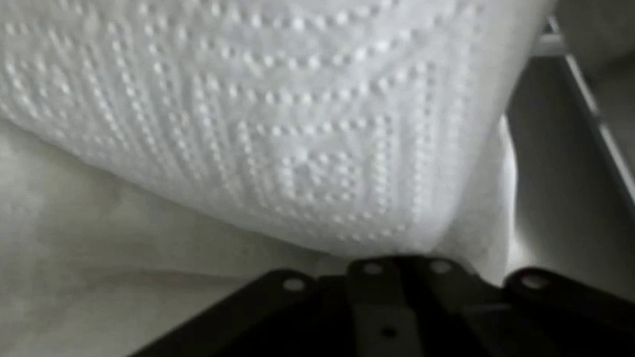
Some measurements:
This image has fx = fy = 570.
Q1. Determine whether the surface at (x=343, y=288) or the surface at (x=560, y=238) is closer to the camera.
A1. surface at (x=343, y=288)

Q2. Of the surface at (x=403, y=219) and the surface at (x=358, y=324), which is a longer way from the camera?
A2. surface at (x=403, y=219)

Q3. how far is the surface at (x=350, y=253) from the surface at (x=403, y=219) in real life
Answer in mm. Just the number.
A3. 17

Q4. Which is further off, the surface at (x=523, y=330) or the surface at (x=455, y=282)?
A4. surface at (x=455, y=282)

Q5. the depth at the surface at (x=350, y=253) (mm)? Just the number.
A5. 143

